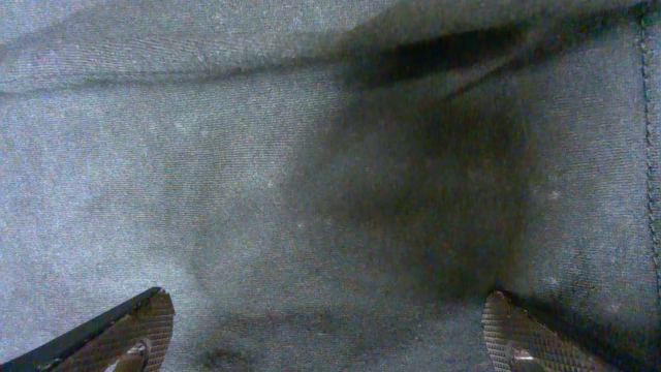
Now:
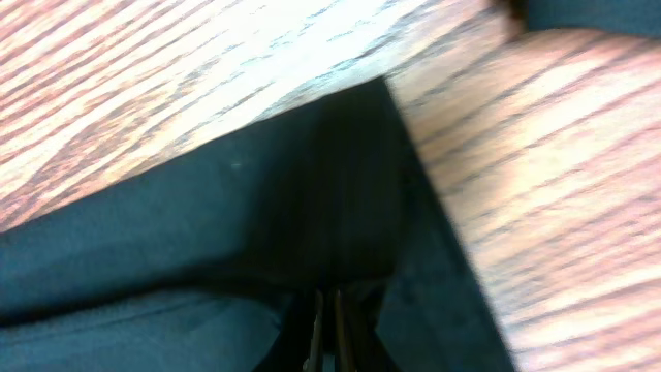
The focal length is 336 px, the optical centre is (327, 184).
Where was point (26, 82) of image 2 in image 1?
out of view
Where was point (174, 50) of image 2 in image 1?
out of view
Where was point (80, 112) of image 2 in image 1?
out of view
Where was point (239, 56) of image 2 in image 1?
out of view
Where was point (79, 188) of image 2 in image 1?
out of view
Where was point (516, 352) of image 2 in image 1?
out of view
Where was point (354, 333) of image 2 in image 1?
on the gripper
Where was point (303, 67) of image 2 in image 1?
out of view
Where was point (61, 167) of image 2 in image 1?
out of view
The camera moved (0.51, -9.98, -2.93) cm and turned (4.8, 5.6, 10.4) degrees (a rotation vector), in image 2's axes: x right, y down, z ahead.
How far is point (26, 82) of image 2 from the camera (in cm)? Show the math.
Match in image 1: out of view, so can't triangulate
Depth: about 10.9 cm
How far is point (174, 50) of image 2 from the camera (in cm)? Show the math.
Match in image 1: out of view, so can't triangulate
Depth: about 10.3 cm
